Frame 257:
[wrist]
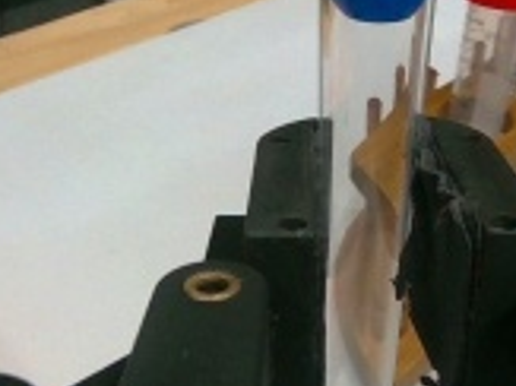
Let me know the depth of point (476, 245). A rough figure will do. 7 cm.
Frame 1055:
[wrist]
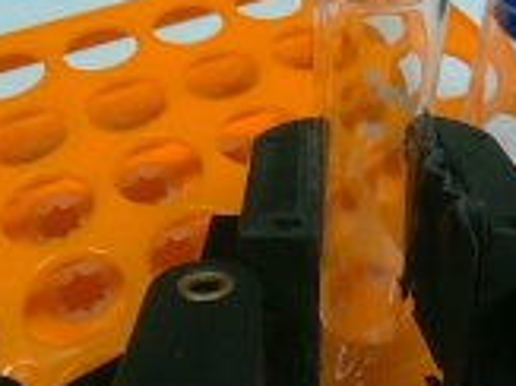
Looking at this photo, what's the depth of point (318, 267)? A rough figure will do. 8 cm.
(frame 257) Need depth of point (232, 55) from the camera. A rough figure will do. 40 cm.
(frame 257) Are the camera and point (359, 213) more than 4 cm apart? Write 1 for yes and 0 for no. 1
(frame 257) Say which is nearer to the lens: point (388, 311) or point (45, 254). Point (388, 311).
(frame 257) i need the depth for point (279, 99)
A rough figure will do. 36 cm.
